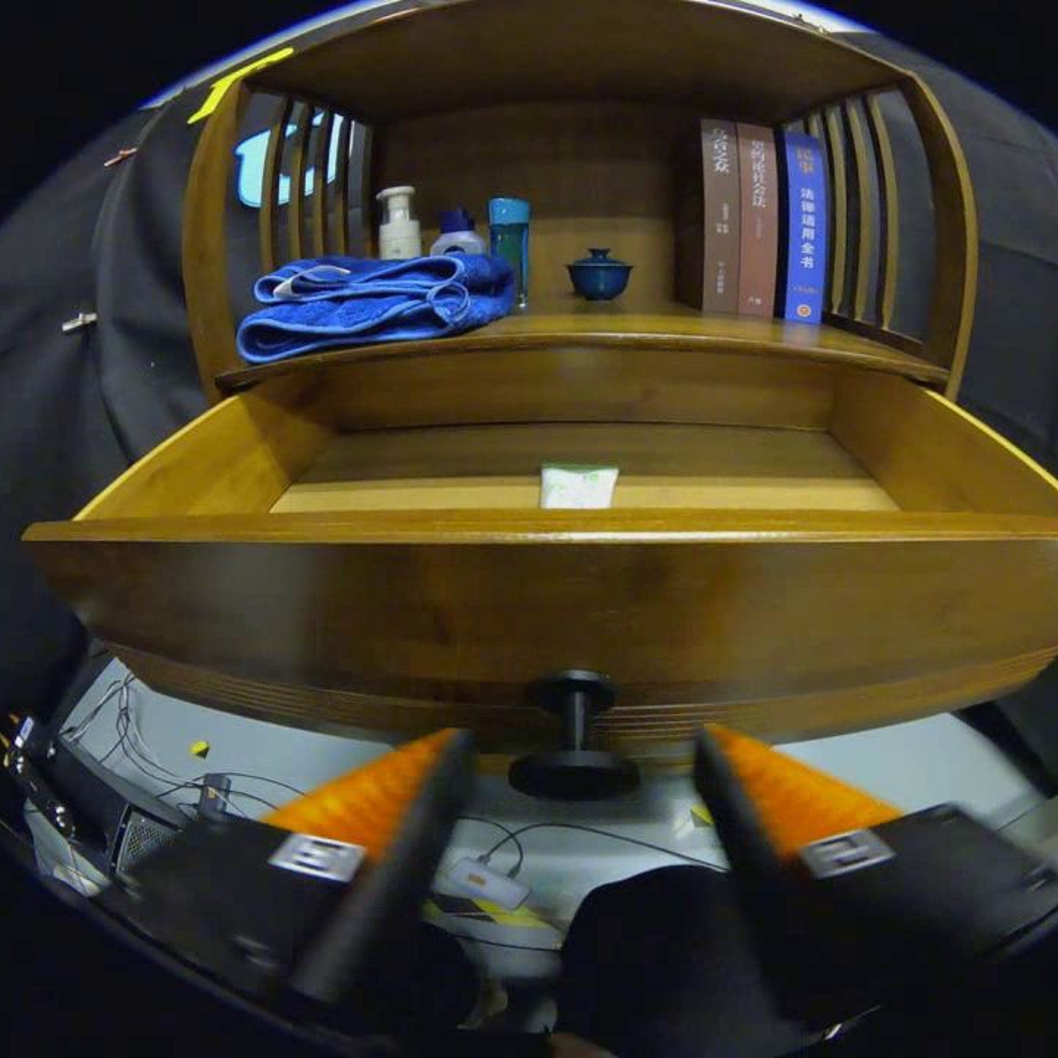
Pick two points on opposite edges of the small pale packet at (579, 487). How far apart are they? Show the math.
True size ≈ 4.9 cm
Edges: (541, 487), (614, 487)
Apparent size = 614 - 541 = 73 px
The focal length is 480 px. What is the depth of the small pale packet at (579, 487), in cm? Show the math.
Distance from the camera = focal length × true size / apparent size = 480 × 4.9 / 73 = 32.2 cm
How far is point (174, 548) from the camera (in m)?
0.113
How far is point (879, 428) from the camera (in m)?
0.319
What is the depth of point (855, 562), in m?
0.114
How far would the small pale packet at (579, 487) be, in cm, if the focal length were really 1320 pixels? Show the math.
Distance from the camera = focal length × true size / apparent size = 1320 × 4.9 / 73 = 88.6 cm
